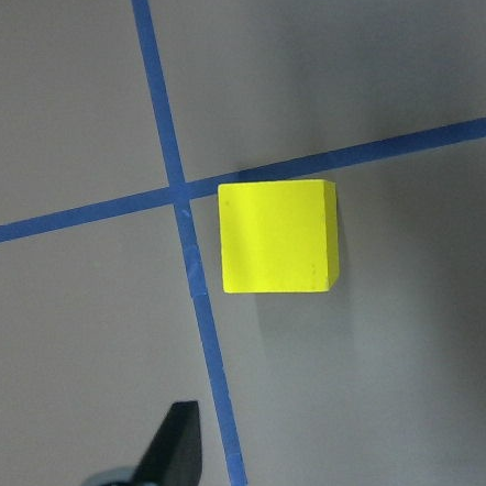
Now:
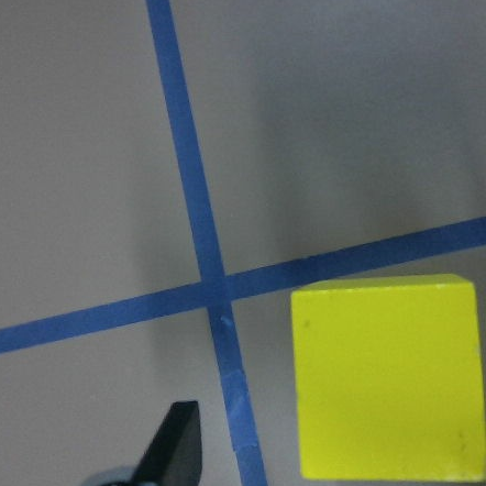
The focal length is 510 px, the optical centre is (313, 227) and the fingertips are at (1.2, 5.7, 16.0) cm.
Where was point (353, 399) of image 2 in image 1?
[253, 246]
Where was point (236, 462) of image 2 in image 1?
[193, 305]
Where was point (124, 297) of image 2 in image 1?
[115, 197]
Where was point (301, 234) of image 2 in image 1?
[238, 155]
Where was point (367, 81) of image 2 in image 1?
[286, 48]
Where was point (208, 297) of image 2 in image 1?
[173, 197]
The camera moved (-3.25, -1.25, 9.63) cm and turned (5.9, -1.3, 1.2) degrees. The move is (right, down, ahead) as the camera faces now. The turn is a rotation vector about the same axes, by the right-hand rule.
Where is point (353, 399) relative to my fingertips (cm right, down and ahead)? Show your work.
Same point in image 1: (253, 246)
Lens distortion: small
With the camera's turn undone = (253, 246) rotated by (-5.9, 1.3, -1.2) degrees = (265, 300)
Parallax in y = 300 - 399 = -99 px
Pixels from centre = 300 - 227 = 73 px
Depth = (focal length · move down - pixels from centre · move ahead) / parallax = (510 · (-1.25) - 73 · 9.63) / (-99) = (-637.5 - 702.99) / (-99) = -1340.49 / (-99) = 13.5 cm
Right of the camera = (x - centre x) · depth / focal length = (353 - 313) · 13.5 / 510 = 1.1 cm
Down from the camera = (y - centre y) · depth / focal length = (399 - 227) · 13.5 / 510 = 4.6 cm
Offset = (right, down, depth) - fingertips = (1.1, 4.6, 13.5) - (1.2, 5.7, 16.0) = (-0.1, -1.1, -2.5) cm
Between the fingers? maybe
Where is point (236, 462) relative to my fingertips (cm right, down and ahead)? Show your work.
Same point in image 1: (193, 305)
Lens distortion: small
With the camera's turn undone = (193, 305) rotated by (-5.9, 1.3, -1.2) degrees = (205, 362)
Parallax in y = 362 - 462 = -100 px
Pixels from centre = 362 - 227 = 135 px
Depth = (focal length · move down - pixels from centre · move ahead) / parallax = (510 · (-1.25) - 135 · 9.63) / (-100) = (-637.5 - 1300.05) / (-100) = -1937.55 / (-100) = 19.4 cm
Right of the camera = (x - centre x) · depth / focal length = (236 - 313) · 19.4 / 510 = -2.9 cm
Down from the camera = (y - centre y) · depth / focal length = (462 - 227) · 19.4 / 510 = 8.9 cm
Offset = (right, down, depth) - fingertips = (-2.9, 8.9, 19.4) - (1.2, 5.7, 16.0) = (-4.1, 3.2, 3.4) cm
Between the fingers? no
